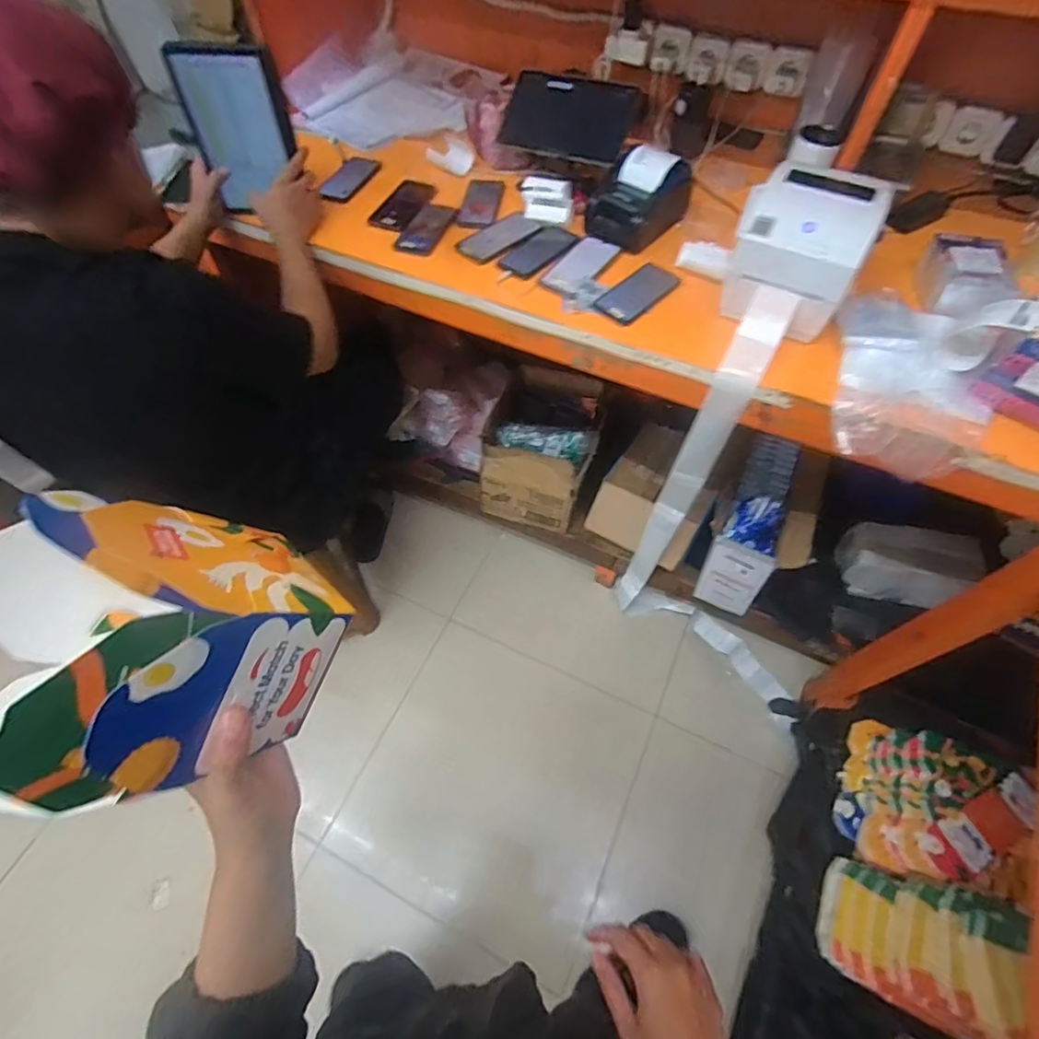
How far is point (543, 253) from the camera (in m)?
0.989
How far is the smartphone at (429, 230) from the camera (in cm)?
103.3
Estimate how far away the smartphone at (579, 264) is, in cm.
96.0
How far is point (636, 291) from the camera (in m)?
0.917
